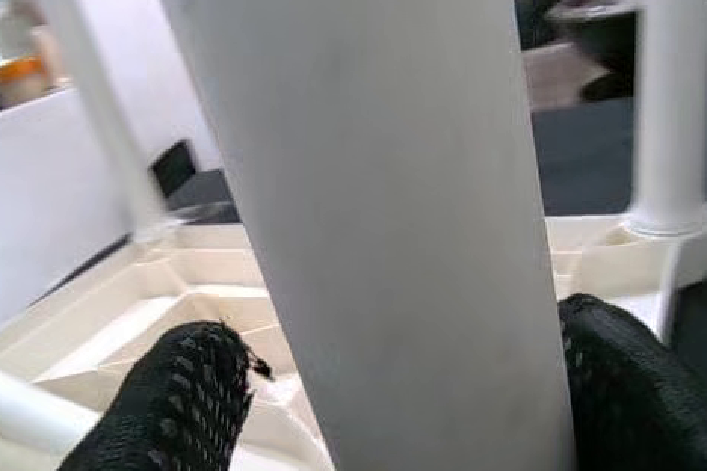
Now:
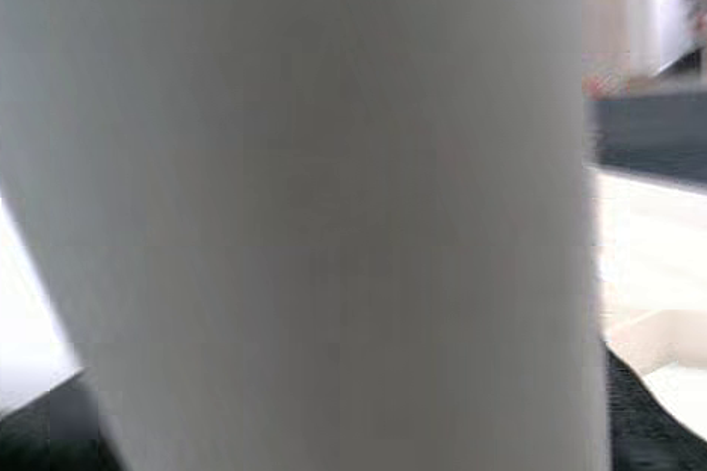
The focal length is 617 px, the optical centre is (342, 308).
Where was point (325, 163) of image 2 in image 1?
out of view
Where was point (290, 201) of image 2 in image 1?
out of view
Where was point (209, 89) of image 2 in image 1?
out of view
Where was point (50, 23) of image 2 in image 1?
out of view
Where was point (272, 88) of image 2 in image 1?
out of view
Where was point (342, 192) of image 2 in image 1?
out of view
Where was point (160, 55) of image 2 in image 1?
out of view
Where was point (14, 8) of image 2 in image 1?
out of view
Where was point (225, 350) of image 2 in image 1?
out of view
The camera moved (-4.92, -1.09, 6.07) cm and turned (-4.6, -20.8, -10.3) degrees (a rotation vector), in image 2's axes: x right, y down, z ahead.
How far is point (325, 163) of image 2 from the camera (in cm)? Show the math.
Match in image 1: out of view, so can't triangulate
Depth by eye ≈ 4.2 cm
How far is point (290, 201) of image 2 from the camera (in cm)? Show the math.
Match in image 1: out of view, so can't triangulate
Depth by eye ≈ 4.3 cm
